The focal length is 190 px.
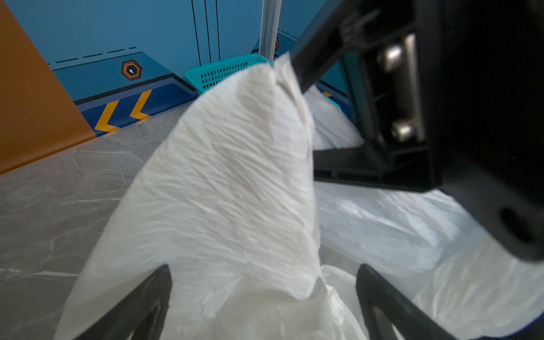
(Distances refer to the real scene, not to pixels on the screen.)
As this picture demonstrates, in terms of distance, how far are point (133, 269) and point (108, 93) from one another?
53.3 centimetres

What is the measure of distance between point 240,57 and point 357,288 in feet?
2.115

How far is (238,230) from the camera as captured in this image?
0.296 feet

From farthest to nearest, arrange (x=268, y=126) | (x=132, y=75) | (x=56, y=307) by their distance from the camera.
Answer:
(x=132, y=75) → (x=56, y=307) → (x=268, y=126)

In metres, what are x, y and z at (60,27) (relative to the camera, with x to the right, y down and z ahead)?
(-0.378, -0.239, 0.351)

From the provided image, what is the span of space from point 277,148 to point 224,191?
31mm

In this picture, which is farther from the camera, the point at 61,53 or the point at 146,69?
the point at 146,69

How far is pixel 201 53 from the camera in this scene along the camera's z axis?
0.568 m

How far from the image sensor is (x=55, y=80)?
1.262 ft

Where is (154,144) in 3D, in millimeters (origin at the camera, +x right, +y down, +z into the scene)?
(-278, -52, 479)

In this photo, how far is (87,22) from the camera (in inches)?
14.60

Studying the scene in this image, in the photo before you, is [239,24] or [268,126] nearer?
[268,126]

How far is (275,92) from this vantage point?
64 millimetres

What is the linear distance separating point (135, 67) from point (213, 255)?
1.800 feet

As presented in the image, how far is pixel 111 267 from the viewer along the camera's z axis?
0.081 meters

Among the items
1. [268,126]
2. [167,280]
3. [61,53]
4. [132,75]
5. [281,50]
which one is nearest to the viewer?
[268,126]

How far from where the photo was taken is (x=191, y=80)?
48.0 centimetres

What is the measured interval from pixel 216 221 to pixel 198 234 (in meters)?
0.012

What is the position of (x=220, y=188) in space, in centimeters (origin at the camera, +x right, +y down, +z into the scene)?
(-2.0, 0.9, 8.6)

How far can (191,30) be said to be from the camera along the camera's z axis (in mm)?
515

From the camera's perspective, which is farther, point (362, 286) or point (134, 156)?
point (134, 156)

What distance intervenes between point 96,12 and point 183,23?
0.180 m

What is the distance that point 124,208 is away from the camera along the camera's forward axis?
0.286 feet
